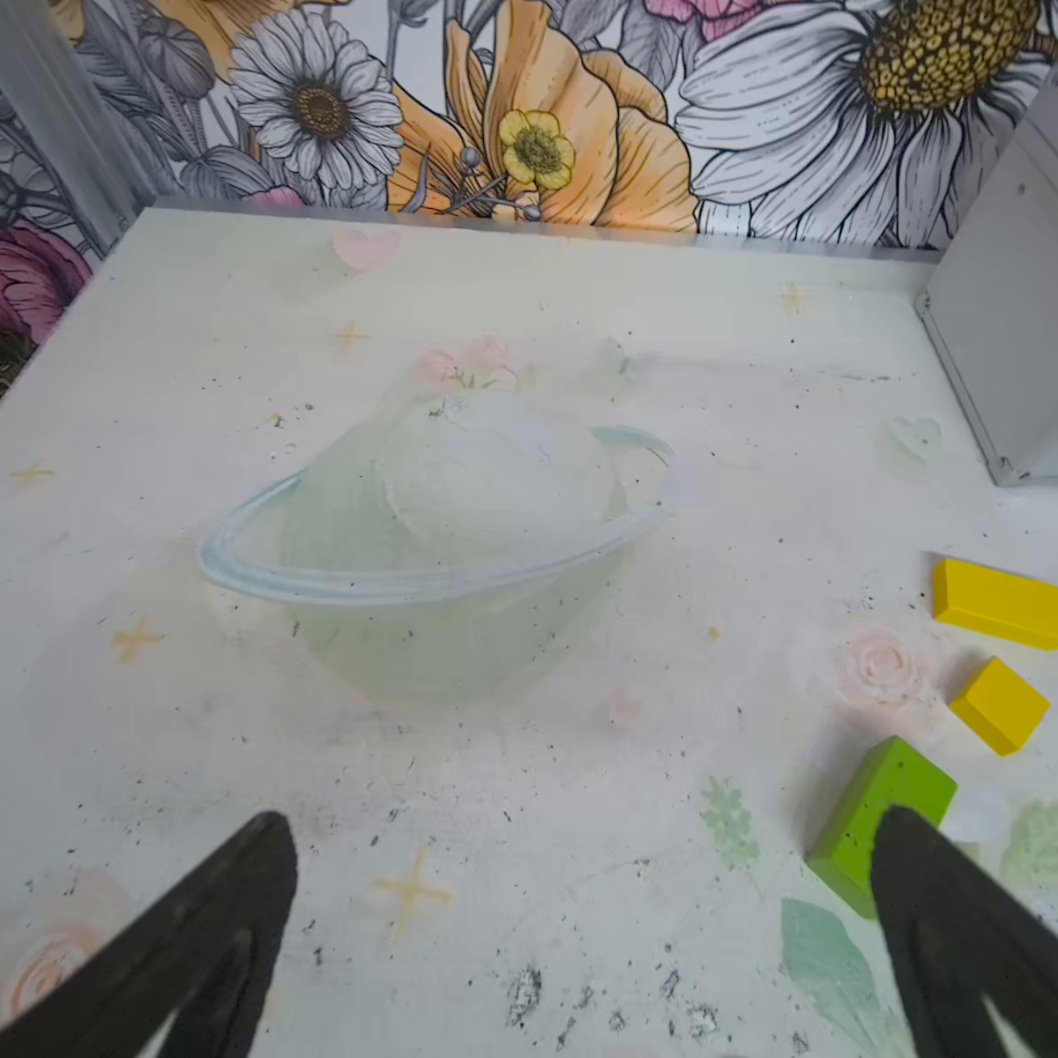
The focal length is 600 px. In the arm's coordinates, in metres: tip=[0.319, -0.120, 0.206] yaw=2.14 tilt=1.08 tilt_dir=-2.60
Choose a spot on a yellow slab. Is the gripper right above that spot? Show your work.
Yellow slab: at (999, 604)
Going straight down, the gripper lands at: (554, 918)
Error right in the picture ≈ 0.227 m
Error up in the picture ≈ 0.127 m
Picture right, in the arm's axes = (cos(yaw), sin(yaw)) = (cos(2.14), sin(2.14)) = (-0.539, 0.842)
Picture up, in the arm's axes = (-sin(yaw), cos(yaw)) = (-0.842, -0.539)
Move = error right · picture right + error up · picture up = 0.227 · (-0.539, 0.842) + 0.127 · (-0.842, -0.539) = (-0.229, 0.123) m
Target = tip + move = (0.319, -0.120) + (-0.229, 0.123) = (0.090, 0.003) m
Length of the move = √((-0.229)² + 0.123²) = 0.260 m
Lined up (within 0.02 m)? 0.260 ≥ 0.02, so no
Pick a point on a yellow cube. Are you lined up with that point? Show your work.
Yellow cube: at (999, 707)
Going straight down, the gripper lands at: (554, 918)
Error right in the picture ≈ 0.208 m
Error up in the picture ≈ 0.077 m
Picture right, in the arm's axes = (cos(yaw), sin(yaw)) = (cos(2.14), sin(2.14)) = (-0.539, 0.842)
Picture up, in the arm's axes = (-sin(yaw), cos(yaw)) = (-0.842, -0.539)
Move = error right · picture right + error up · picture up = 0.208 · (-0.539, 0.842) + 0.077 · (-0.842, -0.539) = (-0.177, 0.134) m
Target = tip + move = (0.319, -0.120) + (-0.177, 0.134) = (0.142, 0.014) m
Length of the move = √((-0.177)² + 0.134²) = 0.222 m
Lined up (within 0.02 m)? 0.222 ≥ 0.02, so no
